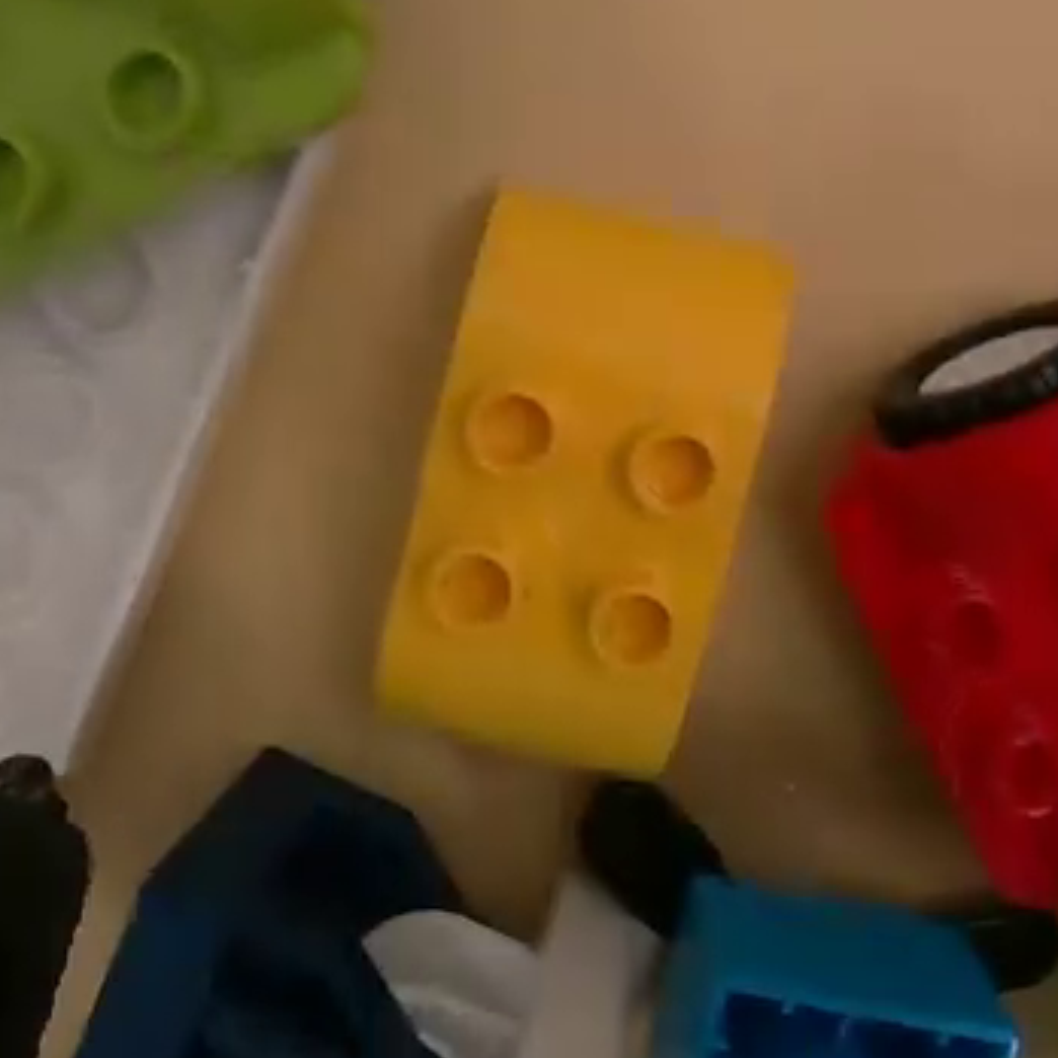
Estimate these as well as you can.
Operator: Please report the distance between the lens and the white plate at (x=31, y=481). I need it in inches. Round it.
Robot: 5
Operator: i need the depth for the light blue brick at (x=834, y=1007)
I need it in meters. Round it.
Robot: 0.11
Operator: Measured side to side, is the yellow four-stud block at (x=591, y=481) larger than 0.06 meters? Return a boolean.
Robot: false
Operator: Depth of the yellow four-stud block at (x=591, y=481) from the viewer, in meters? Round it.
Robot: 0.12
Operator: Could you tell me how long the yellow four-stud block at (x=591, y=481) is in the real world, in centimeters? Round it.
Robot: 6
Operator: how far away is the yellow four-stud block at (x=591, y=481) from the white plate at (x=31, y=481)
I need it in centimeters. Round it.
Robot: 6
